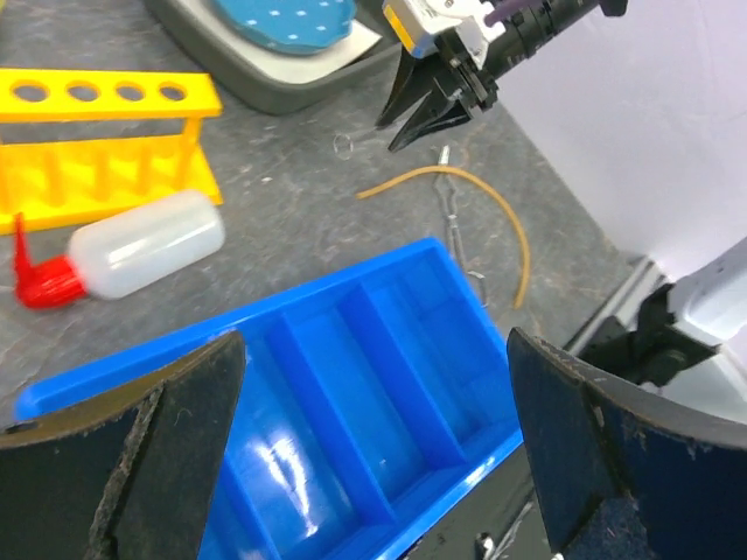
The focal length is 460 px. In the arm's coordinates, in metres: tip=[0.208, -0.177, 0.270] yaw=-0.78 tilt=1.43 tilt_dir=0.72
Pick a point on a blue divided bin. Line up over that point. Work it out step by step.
Blue divided bin: at (377, 411)
Where the gripper would land: (226, 459)
Offset right in the picture: about 0.129 m
Offset up in the picture: about 0.053 m
Picture right, in the arm's axes = (cos(yaw), sin(yaw)) = (cos(-0.78), sin(-0.78)) = (0.711, -0.703)
Picture up, in the arm's axes = (-sin(yaw), cos(yaw)) = (0.703, 0.711)
Move = offset right * picture right + offset up * picture up = 0.129 * (0.711, -0.703) + 0.053 * (0.703, 0.711) = (0.129, -0.053) m
Target = tip + move = (0.208, -0.177) + (0.129, -0.053) = (0.337, -0.230) m
Length of the move = sqrt(0.129^2 + (-0.053)^2) = 0.139 m
Lined up before the move (within 0.02 m)? 0.139 >= 0.02, so no
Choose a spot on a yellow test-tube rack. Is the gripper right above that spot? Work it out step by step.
Yellow test-tube rack: at (71, 181)
Where the gripper would land: (226, 459)
Offset right in the picture: about -0.164 m
Offset up in the picture: about 0.206 m
Picture right, in the arm's axes = (cos(yaw), sin(yaw)) = (cos(-0.78), sin(-0.78)) = (0.711, -0.703)
Picture up, in the arm's axes = (-sin(yaw), cos(yaw)) = (0.703, 0.711)
Move = offset right * picture right + offset up * picture up = -0.164 * (0.711, -0.703) + 0.206 * (0.703, 0.711) = (0.028, 0.262) m
Target = tip + move = (0.208, -0.177) + (0.028, 0.262) = (0.236, 0.085) m
Length of the move = sqrt(0.028^2 + 0.262^2) = 0.263 m
Lined up (within 0.02 m)? 0.263 >= 0.02, so no
